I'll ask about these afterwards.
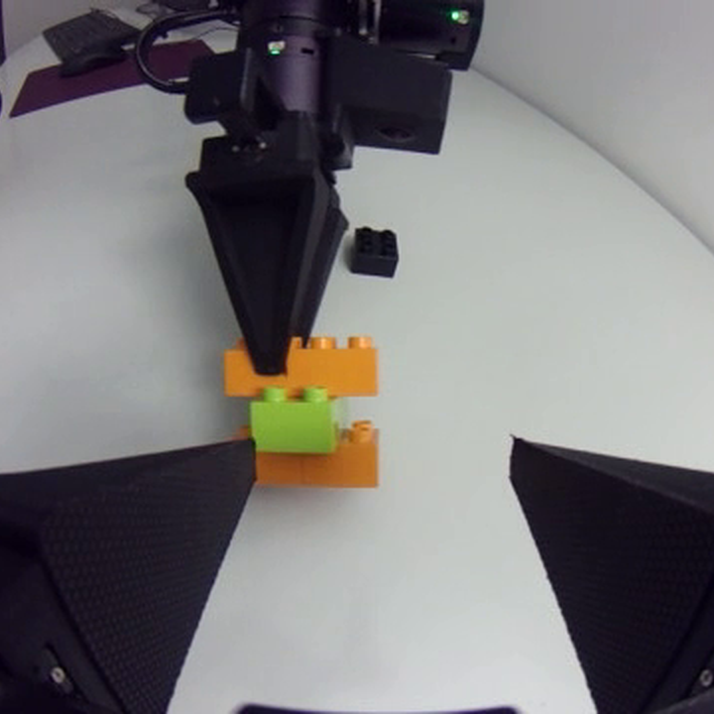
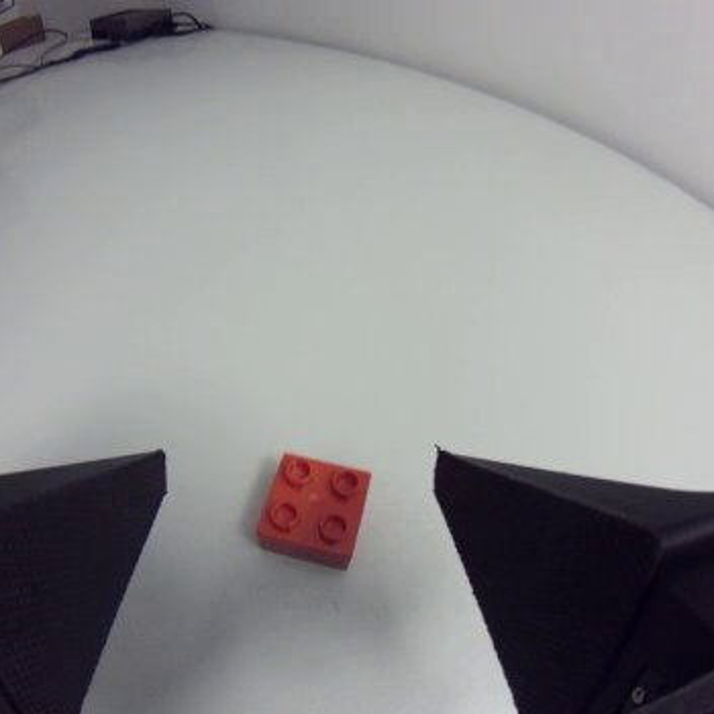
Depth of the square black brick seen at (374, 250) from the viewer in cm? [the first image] Approximately 31.8 centimeters.
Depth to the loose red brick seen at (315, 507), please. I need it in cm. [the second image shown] Approximately 14.5 centimeters.
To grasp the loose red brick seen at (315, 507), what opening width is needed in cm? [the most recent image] Approximately 3.2 centimeters.
